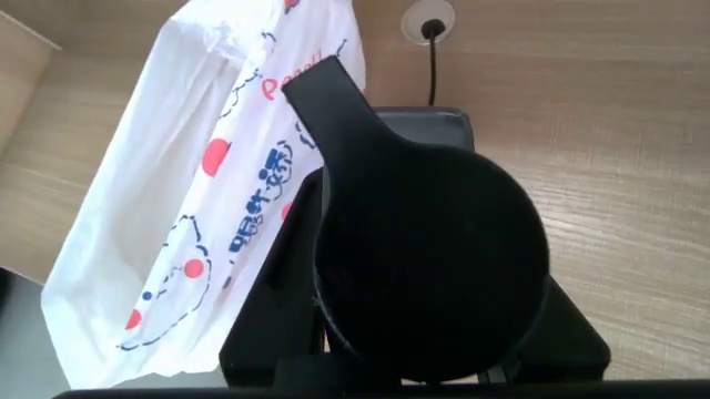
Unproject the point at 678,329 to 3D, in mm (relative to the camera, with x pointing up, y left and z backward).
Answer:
(-90, -219, -240)

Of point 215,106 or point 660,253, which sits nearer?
point 660,253

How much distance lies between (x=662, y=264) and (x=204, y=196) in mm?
328

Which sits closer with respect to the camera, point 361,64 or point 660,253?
point 660,253

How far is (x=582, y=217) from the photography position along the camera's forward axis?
10.92 inches

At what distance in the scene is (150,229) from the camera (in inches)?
12.92

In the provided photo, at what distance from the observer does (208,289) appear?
0.275m

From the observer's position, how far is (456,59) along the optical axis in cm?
35.5

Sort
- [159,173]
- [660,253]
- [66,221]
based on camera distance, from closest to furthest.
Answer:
[660,253], [159,173], [66,221]

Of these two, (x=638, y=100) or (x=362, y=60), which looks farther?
(x=362, y=60)

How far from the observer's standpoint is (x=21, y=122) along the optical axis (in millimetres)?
518

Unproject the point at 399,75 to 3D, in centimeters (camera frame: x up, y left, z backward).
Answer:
(12.2, -4.7, -36.6)

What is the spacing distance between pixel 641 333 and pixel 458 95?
23.4cm

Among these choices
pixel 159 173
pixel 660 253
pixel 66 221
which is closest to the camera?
pixel 660 253

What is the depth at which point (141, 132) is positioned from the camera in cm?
31.7

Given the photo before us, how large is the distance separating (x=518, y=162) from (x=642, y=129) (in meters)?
0.097

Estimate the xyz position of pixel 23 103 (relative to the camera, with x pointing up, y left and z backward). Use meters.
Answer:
(0.136, 0.485, -0.527)

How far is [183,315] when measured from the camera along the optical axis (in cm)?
26.5

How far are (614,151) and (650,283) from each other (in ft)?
0.340

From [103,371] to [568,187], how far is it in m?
0.373

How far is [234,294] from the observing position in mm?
292

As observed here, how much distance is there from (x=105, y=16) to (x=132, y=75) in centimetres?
15.3

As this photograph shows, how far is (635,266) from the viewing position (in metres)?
0.258
